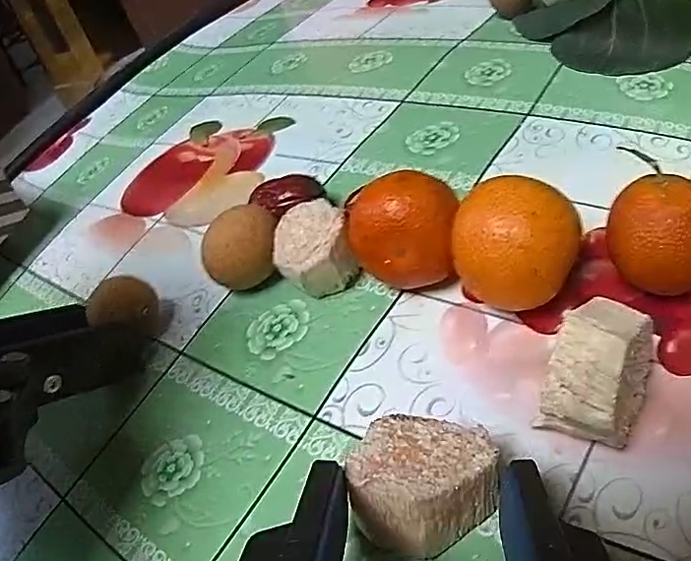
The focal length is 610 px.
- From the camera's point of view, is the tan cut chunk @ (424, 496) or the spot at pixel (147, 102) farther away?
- the spot at pixel (147, 102)
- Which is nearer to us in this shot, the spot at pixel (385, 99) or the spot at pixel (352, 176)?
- the spot at pixel (352, 176)
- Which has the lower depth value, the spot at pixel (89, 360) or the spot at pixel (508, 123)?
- the spot at pixel (89, 360)
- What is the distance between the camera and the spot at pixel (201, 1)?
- 1402 millimetres
